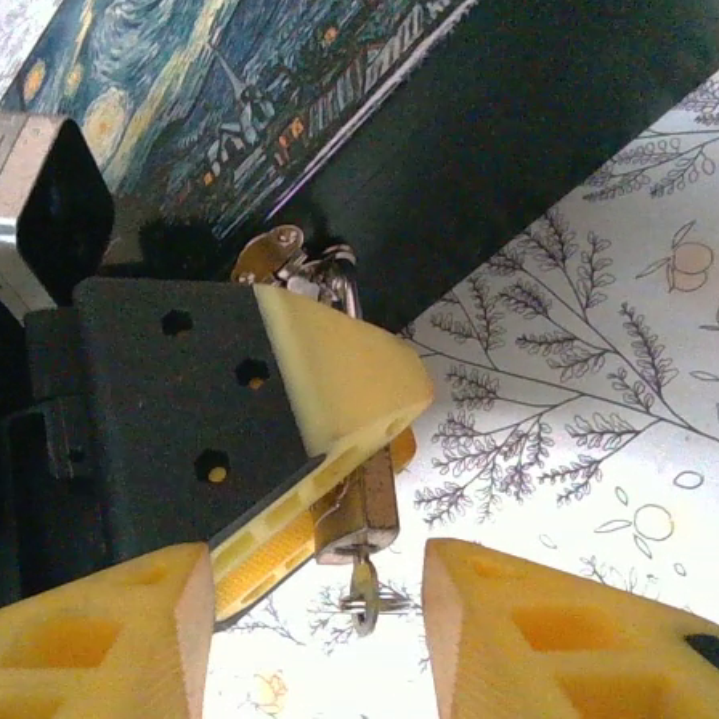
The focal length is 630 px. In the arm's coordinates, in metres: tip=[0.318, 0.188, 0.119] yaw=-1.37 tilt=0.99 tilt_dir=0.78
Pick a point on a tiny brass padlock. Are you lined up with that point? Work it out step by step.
Tiny brass padlock: at (369, 503)
Going straight down, the gripper lands at: (566, 557)
Gap right in the image ≈ -0.007 m
Gap up in the image ≈ 0.012 m
Image right, in the arm's axes = (cos(yaw), sin(yaw)) = (cos(-1.37), sin(-1.37)) = (0.199, -0.980)
Image up, in the arm's axes = (-sin(yaw), cos(yaw)) = (0.980, 0.199)
Move = gap right × image right + gap up × image up = -0.007 × (0.199, -0.980) + 0.012 × (0.980, 0.199) = (0.010, 0.009) m
New position = tip + move = (0.318, 0.188) + (0.010, 0.009) = (0.328, 0.197) m
Distance to move = √(0.010² + 0.009²) = 0.013 m
Lined up (within 0.02 m)? 0.013 < 0.02, so yes
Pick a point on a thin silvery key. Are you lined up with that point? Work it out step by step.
Thin silvery key: at (360, 589)
Going straight down, the gripper lands at: (566, 557)
Gap right in the image ≈ -0.017 m
Gap up in the image ≈ -0.005 m
Image right, in the arm's axes = (cos(yaw), sin(yaw)) = (cos(-1.37), sin(-1.37)) = (0.199, -0.980)
Image up, in the arm's axes = (-sin(yaw), cos(yaw)) = (0.980, 0.199)
Move = gap right × image right + gap up × image up = -0.017 × (0.199, -0.980) + (-0.005) × (0.980, 0.199) = (-0.008, 0.016) m
New position = tip + move = (0.318, 0.188) + (-0.008, 0.016) = (0.310, 0.204) m
Distance to move = √((-0.008)² + 0.016²) = 0.018 m
Lined up (within 0.02 m)? 0.018 < 0.02, so yes
